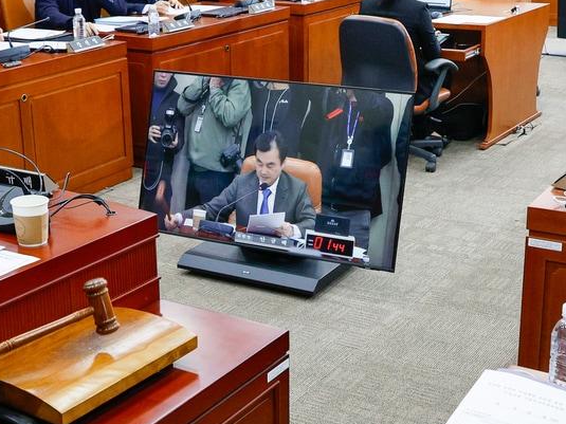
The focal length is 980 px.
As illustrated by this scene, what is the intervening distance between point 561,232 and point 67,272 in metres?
1.28

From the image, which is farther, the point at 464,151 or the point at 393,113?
the point at 464,151

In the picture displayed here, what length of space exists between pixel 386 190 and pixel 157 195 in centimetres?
87

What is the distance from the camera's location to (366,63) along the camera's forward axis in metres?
4.87

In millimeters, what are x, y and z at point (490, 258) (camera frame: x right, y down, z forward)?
(865, 194, 4064)

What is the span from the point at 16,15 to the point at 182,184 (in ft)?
6.59

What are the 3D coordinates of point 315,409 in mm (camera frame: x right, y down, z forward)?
(98, 590, 2911)

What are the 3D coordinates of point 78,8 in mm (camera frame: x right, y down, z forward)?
(-1027, -1022, 4918)

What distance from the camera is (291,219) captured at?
3.51 m

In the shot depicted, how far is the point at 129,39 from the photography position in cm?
485

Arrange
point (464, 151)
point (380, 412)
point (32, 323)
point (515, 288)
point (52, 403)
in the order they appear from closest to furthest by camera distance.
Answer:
point (52, 403)
point (32, 323)
point (380, 412)
point (515, 288)
point (464, 151)

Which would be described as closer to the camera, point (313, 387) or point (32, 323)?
point (32, 323)

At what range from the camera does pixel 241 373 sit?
6.41 feet

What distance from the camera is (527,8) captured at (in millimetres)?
5905

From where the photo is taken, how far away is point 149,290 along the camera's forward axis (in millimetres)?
2246

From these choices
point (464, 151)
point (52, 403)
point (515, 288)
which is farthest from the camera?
point (464, 151)

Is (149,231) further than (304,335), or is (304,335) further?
(304,335)

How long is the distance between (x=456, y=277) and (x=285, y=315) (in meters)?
0.77

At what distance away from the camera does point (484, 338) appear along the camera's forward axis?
3.35 m

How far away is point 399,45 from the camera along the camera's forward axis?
474 cm

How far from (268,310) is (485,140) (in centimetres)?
254

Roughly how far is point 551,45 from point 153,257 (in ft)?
23.6

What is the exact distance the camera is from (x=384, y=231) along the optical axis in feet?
11.1
